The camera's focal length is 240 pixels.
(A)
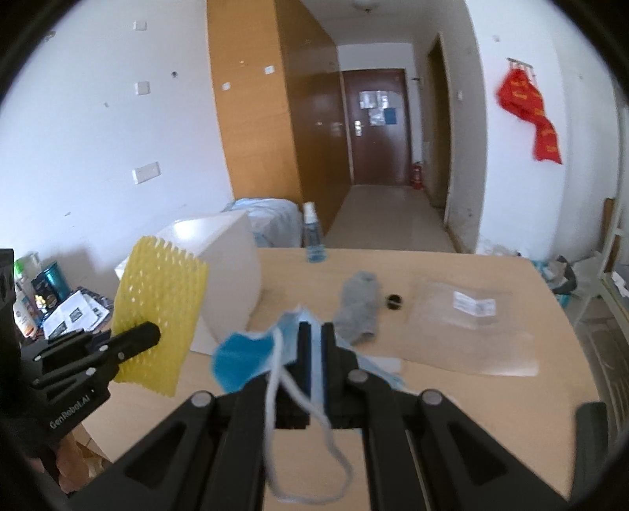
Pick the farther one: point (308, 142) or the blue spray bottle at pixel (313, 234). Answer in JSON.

{"result": "point (308, 142)"}

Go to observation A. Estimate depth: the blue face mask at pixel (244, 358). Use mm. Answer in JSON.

{"result_mm": 124}

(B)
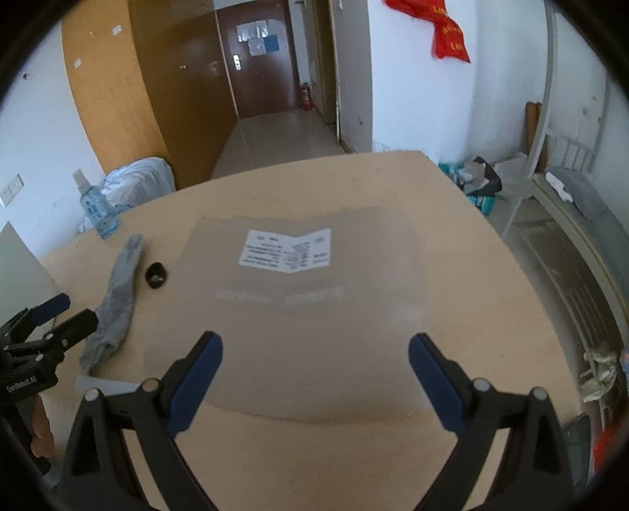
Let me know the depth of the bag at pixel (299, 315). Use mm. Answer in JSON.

{"result_mm": 172}

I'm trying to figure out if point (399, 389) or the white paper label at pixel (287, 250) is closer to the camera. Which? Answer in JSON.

{"result": "point (399, 389)"}

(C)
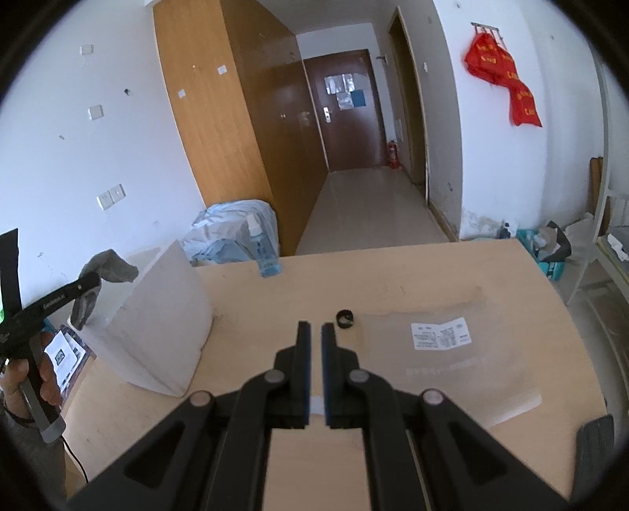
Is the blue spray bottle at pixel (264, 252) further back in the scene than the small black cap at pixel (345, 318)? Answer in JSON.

{"result": true}

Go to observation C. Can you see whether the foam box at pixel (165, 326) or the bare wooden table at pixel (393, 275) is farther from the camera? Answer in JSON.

{"result": "bare wooden table"}

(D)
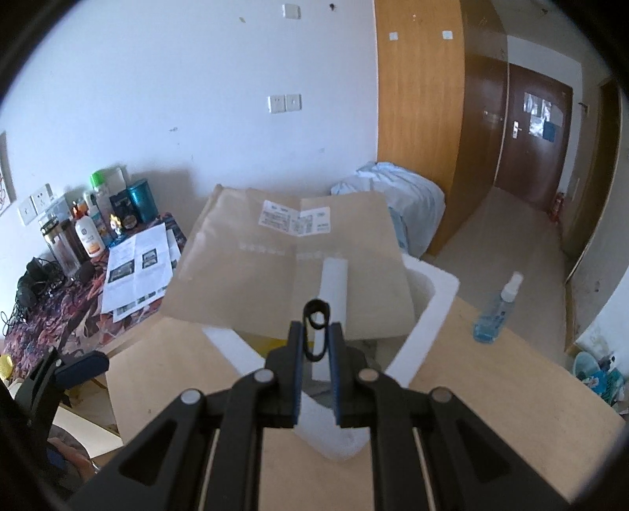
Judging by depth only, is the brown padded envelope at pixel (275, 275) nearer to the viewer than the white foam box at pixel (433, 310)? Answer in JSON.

{"result": false}

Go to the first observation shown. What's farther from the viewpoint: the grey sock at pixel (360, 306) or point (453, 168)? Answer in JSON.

{"result": "point (453, 168)"}

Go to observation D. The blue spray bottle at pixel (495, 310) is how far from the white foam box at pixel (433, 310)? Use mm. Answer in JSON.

{"result_mm": 193}

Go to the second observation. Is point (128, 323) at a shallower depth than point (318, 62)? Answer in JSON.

{"result": true}

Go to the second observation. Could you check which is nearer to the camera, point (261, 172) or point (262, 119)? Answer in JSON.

{"result": "point (261, 172)"}

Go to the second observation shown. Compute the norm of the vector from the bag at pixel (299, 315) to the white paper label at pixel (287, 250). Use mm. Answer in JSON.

{"result_mm": 64}

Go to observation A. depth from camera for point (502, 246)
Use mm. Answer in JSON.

{"result_mm": 1314}

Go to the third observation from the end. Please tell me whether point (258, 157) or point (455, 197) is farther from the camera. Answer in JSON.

{"result": "point (258, 157)"}

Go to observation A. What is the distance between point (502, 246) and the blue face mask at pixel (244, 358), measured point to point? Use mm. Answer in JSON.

{"result_mm": 1816}

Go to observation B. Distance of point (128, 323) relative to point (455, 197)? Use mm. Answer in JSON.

{"result_mm": 387}

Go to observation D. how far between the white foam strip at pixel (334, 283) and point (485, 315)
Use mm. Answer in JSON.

{"result_mm": 258}

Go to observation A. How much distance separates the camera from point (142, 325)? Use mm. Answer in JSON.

{"result_mm": 135}

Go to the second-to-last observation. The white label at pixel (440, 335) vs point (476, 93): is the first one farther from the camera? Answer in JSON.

{"result": false}

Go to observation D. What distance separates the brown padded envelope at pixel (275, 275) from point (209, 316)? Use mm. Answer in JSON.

{"result_mm": 70}

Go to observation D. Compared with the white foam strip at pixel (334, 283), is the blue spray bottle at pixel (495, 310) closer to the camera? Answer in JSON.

{"result": false}

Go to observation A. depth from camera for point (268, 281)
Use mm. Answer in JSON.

{"result_mm": 478}

